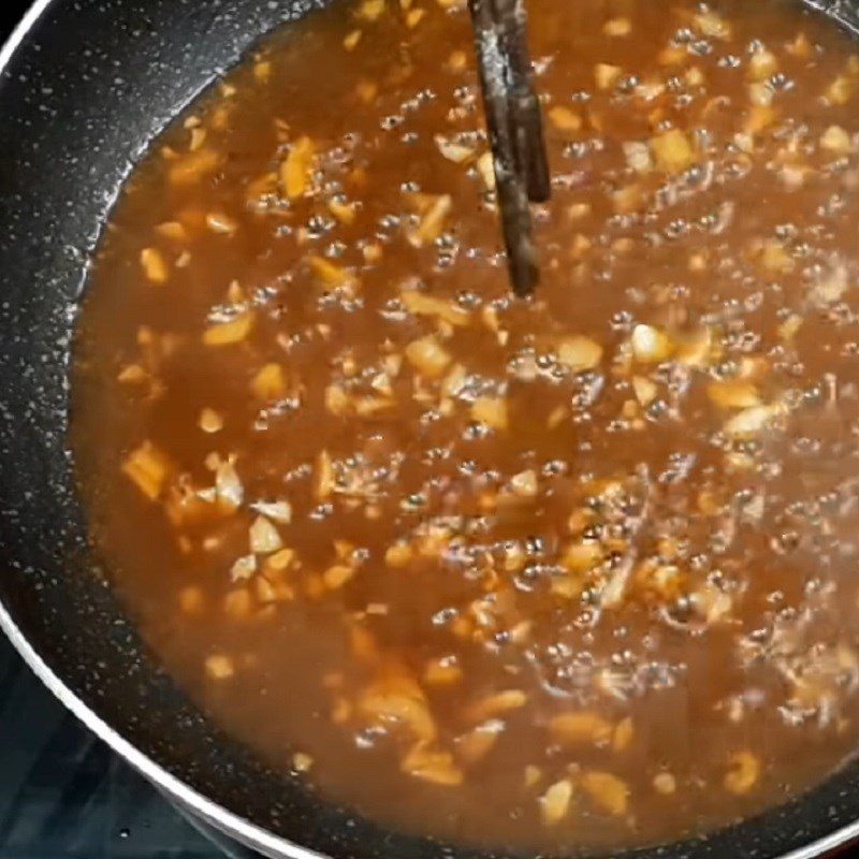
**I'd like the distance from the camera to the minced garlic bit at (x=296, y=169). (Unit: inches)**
20.9 inches.

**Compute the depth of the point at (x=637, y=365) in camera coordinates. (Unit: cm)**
50.1 centimeters.

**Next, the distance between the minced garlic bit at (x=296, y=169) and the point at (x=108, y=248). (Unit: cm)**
4.9 centimeters.

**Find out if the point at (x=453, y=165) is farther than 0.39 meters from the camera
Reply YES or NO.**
YES.

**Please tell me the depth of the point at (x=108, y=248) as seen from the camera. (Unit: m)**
0.533 meters.

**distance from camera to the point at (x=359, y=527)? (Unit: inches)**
19.4 inches.

